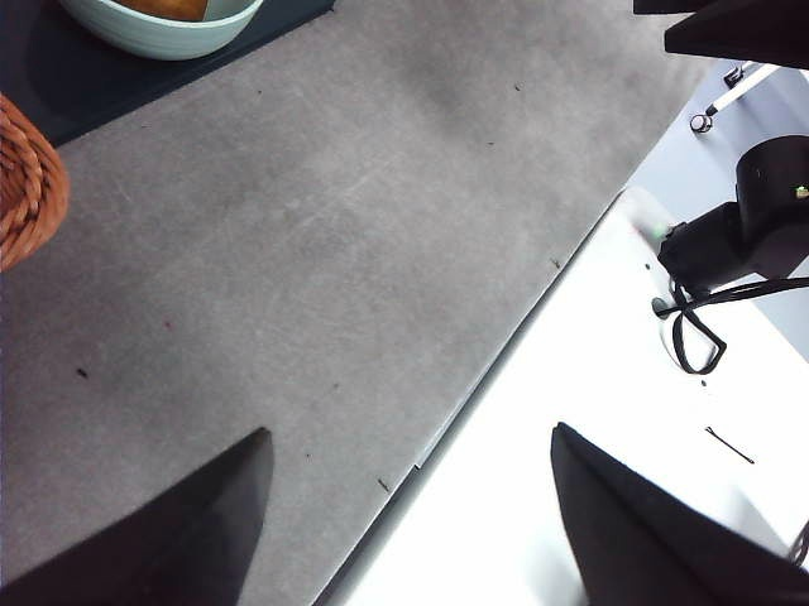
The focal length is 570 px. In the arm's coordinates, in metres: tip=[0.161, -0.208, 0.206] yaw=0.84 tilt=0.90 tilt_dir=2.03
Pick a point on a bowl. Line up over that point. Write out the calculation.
Bowl: pixel (149, 37)
Where the gripper would land: (249, 524)
Error right in the image ≈ -0.088 m
Error up in the image ≈ 0.222 m
Image right, in the arm's axes = (cos(yaw), sin(yaw)) = (cos(0.84), sin(0.84)) = (0.667, 0.745)
Image up, in the arm's axes = (-sin(yaw), cos(yaw)) = (-0.745, 0.667)
Move = error right × image right + error up × image up = -0.088 × (0.667, 0.745) + 0.222 × (-0.745, 0.667) = (-0.224, 0.083) m
New position = tip + move = (0.161, -0.208) + (-0.224, 0.083) = (-0.063, -0.125) m
Length of the move = √((-0.224)² + 0.083²) = 0.239 m
Already lined up (within 0.02 m)? 0.239 ≥ 0.02, so no
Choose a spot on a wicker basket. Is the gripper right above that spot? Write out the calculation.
Wicker basket: pixel (34, 186)
Where the gripper would land: (249, 524)
Error right in the image ≈ -0.109 m
Error up in the image ≈ 0.110 m
Image right, in the arm's axes = (cos(yaw), sin(yaw)) = (cos(0.84), sin(0.84)) = (0.667, 0.745)
Image up, in the arm's axes = (-sin(yaw), cos(yaw)) = (-0.745, 0.667)
Move = error right × image right + error up × image up = -0.109 × (0.667, 0.745) + 0.110 × (-0.745, 0.667) = (-0.155, -0.008) m
New position = tip + move = (0.161, -0.208) + (-0.155, -0.008) = (0.006, -0.216) m
Length of the move = √((-0.155)² + (-0.008)²) = 0.155 m
Lined up (within 0.02 m)? 0.155 ≥ 0.02, so no
